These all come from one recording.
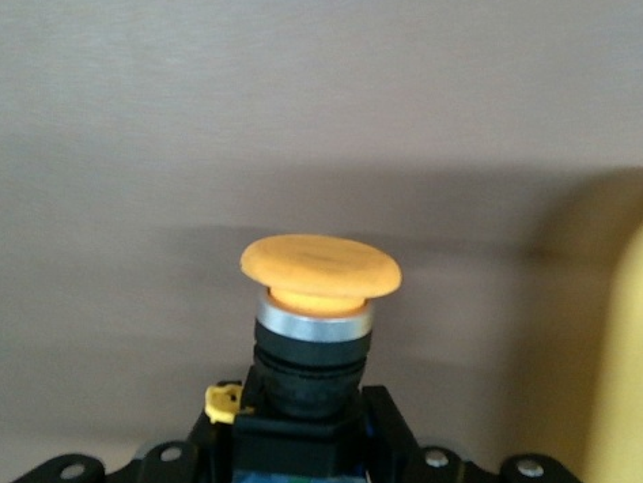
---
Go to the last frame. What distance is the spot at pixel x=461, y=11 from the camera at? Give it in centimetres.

~15.5 cm

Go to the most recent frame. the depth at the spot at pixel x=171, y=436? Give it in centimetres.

~19.2 cm

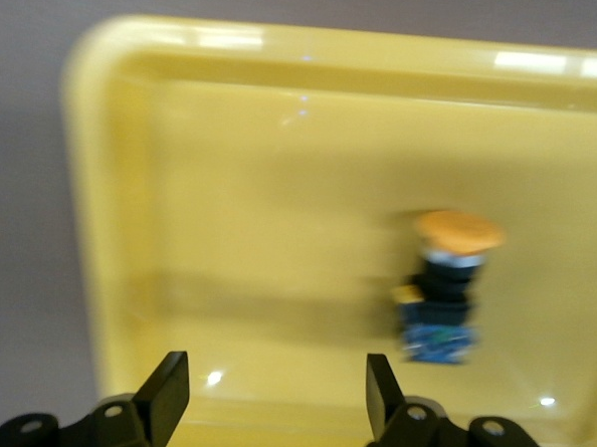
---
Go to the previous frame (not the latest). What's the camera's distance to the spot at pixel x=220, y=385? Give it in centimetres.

~15.5 cm

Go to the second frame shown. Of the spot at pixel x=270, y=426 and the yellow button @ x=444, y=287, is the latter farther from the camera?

no

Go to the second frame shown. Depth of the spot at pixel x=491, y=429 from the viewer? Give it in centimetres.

~10.0 cm

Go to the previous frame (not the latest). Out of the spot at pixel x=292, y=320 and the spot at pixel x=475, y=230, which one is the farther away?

the spot at pixel x=475, y=230

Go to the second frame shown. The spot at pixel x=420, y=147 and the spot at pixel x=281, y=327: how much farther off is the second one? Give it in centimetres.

~3.7 cm

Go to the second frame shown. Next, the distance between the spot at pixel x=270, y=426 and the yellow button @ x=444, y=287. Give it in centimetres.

~15.4 cm

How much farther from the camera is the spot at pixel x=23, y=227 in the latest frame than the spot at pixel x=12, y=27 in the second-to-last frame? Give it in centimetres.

5.6 cm

